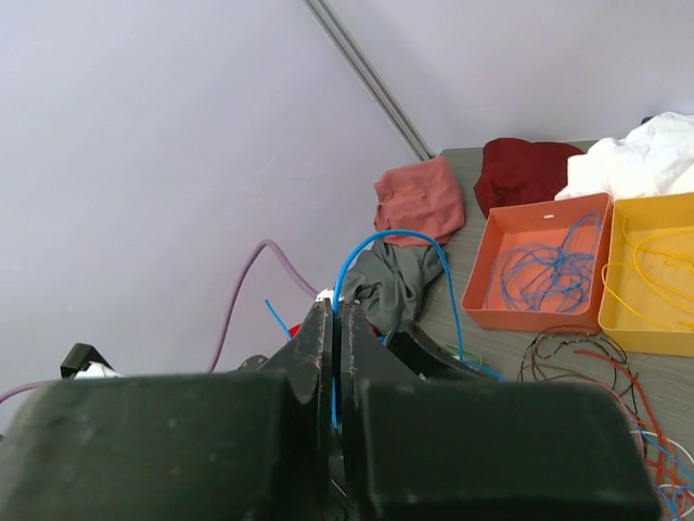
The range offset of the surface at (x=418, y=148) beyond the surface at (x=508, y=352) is 46.2 cm.
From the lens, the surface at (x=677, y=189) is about 55.5 cm away.
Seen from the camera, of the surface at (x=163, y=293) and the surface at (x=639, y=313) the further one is the surface at (x=163, y=293).
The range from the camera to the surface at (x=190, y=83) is 76.9 cm.
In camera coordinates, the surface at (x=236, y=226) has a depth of 86.5 cm.
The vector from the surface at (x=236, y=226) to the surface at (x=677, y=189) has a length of 73.1 cm.
